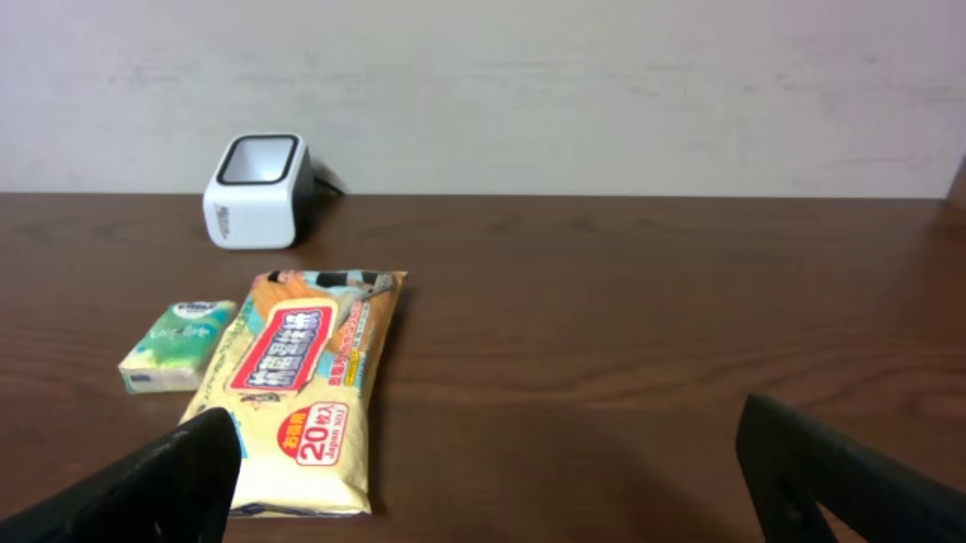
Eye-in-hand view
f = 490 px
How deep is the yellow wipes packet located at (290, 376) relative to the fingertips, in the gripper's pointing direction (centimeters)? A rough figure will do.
16
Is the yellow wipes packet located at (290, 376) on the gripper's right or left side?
left
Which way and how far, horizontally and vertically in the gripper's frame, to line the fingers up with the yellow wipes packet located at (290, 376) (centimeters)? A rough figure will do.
left: 11 and down: 10
